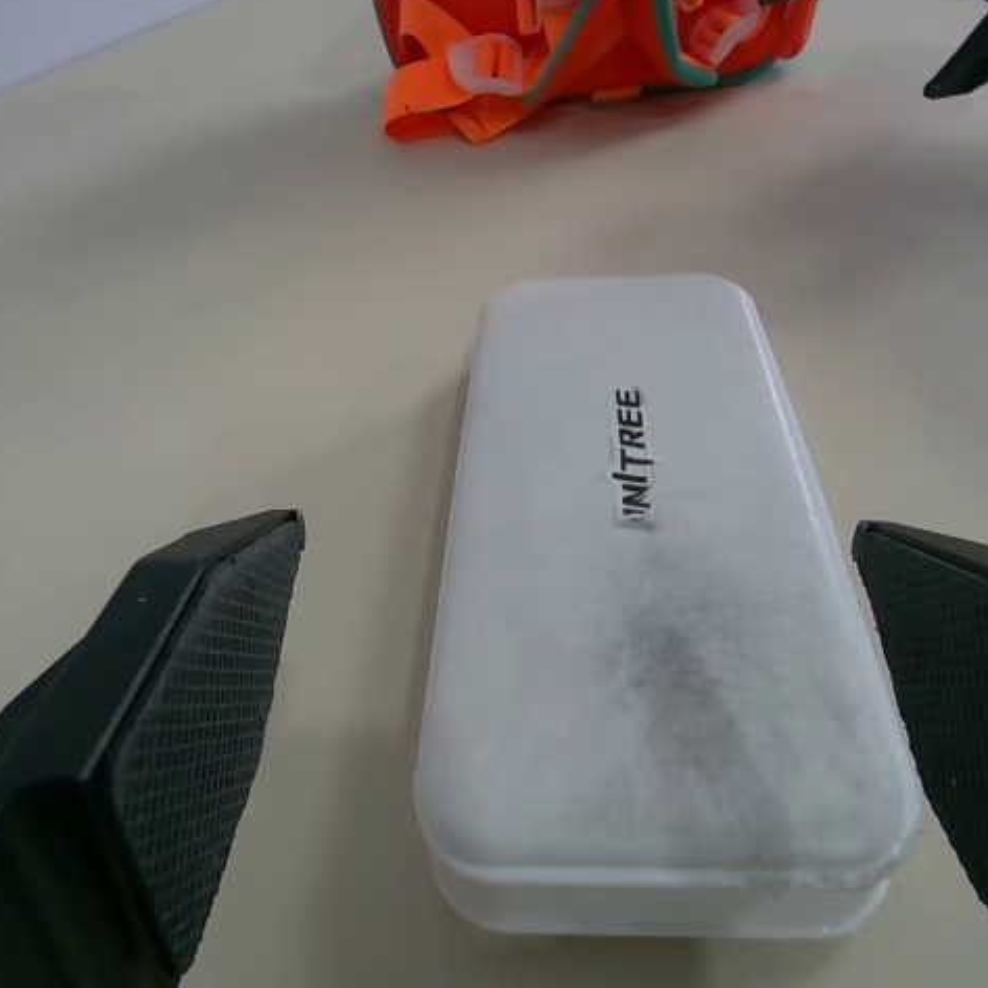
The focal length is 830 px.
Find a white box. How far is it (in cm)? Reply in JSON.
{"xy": [663, 748], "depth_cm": 11.1}
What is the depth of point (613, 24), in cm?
33.6
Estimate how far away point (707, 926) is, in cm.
10.9
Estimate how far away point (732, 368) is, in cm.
18.0
